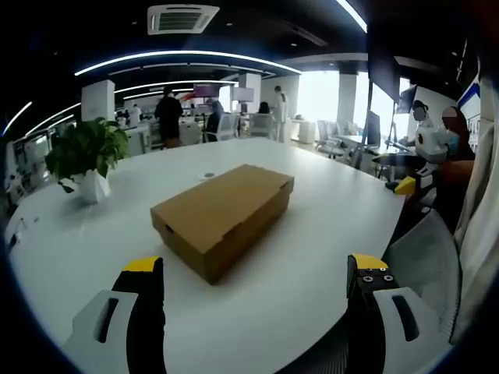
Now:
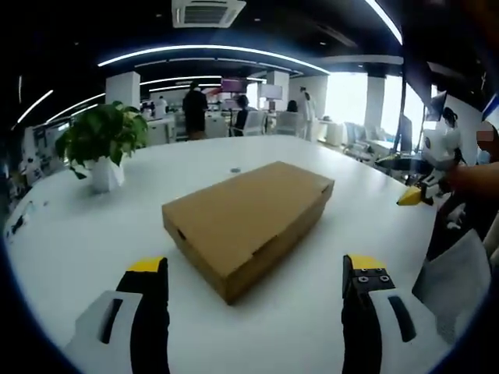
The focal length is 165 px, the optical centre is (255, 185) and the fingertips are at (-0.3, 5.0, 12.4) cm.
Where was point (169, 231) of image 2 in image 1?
[157, 229]
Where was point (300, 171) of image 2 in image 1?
[264, 172]
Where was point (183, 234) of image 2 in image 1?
[171, 228]
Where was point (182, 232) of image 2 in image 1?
[169, 227]
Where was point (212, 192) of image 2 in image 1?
[191, 194]
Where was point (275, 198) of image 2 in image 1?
[241, 195]
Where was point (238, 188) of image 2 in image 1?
[212, 190]
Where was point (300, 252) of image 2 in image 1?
[269, 238]
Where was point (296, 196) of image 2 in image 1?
[259, 192]
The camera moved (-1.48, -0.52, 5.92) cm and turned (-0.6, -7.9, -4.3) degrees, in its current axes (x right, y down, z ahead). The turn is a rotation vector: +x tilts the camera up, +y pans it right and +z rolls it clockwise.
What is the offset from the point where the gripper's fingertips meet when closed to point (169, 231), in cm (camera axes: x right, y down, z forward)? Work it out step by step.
Same point in image 1: (157, 229)
Lens distortion: too large to triangulate
Estimated depth ≈ 21.8 cm
Right of the camera ≈ -13.0 cm
Down from the camera ≈ 7.0 cm
From the fingertips = (right, down, depth) − fingertips = (-13.0, 7.0, 21.8) − (-0.3, 5.0, 12.4) = (-12.7, 2.0, 9.4) cm
Between the fingers? no
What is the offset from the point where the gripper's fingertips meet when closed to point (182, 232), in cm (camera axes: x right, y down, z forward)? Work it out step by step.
Same point in image 1: (169, 227)
Lens distortion: noticeable, but triangulation still works here
With the camera's turn undone = (169, 227) rotated by (0.6, 7.9, 4.3) degrees = (194, 217)
Disparity in y = 217 − 232 = -15 px
Pixels from centre = 217 − 185 = 32 px
Depth = (focal length × move down − pixels from centre × move ahead) ÷ disparity = (165 × (-0.52) − 32 × 5.92) ÷ (-15) = (-85.8 − 189.44) ÷ (-15) = -275.24 ÷ (-15) = 18.3 cm
Right of the camera ≈ -9.0 cm
Down from the camera ≈ 5.8 cm
From the fingertips = (right, down, depth) − fingertips = (-9.0, 5.8, 18.3) − (-0.3, 5.0, 12.4) = (-8.7, 0.8, 5.9) cm
Between the fingers? no
